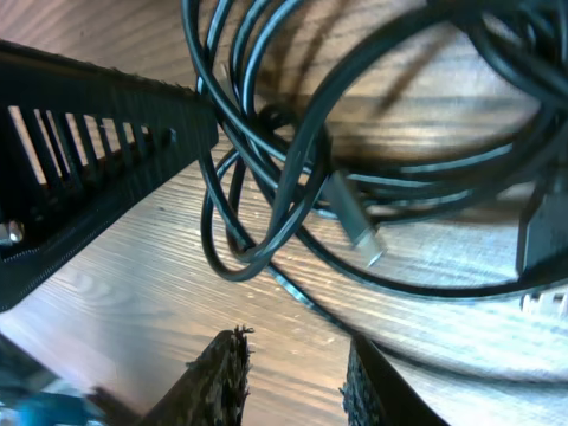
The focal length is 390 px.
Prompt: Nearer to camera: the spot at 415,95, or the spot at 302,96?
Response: The spot at 415,95 is in front.

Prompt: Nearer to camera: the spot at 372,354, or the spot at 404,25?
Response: The spot at 372,354 is in front.

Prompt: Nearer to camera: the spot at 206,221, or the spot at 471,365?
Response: The spot at 471,365 is in front.

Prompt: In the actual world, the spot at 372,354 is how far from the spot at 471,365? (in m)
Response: Roughly 0.10 m in a straight line.

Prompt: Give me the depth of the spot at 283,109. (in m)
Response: It's about 0.16 m away.

